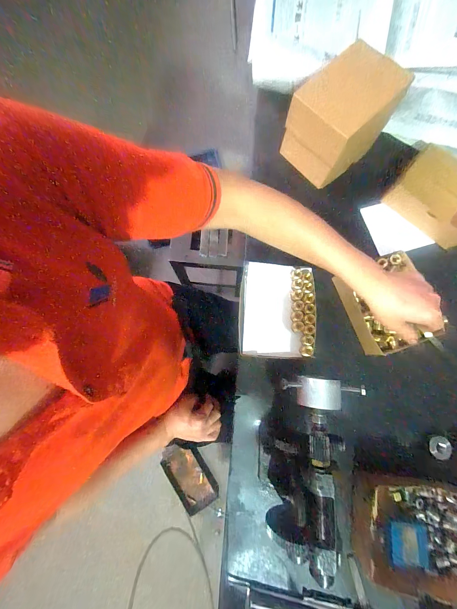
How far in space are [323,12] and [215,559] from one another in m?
1.585

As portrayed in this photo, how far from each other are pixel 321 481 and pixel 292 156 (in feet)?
1.755

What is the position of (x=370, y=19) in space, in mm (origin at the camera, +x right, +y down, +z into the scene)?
(309, -618, 527)

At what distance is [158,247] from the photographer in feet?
2.291

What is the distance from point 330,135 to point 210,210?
27.2 centimetres

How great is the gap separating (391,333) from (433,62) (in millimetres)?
630

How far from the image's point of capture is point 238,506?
412mm

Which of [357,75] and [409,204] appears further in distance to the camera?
[409,204]

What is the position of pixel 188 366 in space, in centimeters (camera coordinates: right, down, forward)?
(-8.6, 13.3, 52.1)

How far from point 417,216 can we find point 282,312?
351 millimetres

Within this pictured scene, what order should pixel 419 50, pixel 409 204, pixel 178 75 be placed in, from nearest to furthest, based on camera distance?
pixel 409 204, pixel 419 50, pixel 178 75

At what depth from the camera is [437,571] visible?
360 mm

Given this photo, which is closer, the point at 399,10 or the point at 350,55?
the point at 350,55

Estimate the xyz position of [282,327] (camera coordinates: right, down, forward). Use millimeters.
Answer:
(92, 40, 412)

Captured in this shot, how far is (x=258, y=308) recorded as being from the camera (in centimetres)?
42.3

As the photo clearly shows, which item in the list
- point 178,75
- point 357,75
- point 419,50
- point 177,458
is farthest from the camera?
point 177,458

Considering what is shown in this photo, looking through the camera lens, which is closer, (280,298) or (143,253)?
(280,298)

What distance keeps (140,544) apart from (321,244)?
106.1 cm

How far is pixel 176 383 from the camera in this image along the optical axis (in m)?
0.482

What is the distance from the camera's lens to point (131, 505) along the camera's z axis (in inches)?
35.08

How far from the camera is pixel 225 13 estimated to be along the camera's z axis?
2.115ft

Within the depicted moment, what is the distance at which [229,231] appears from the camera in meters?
0.690

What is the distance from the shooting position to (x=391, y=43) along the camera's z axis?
0.539 m
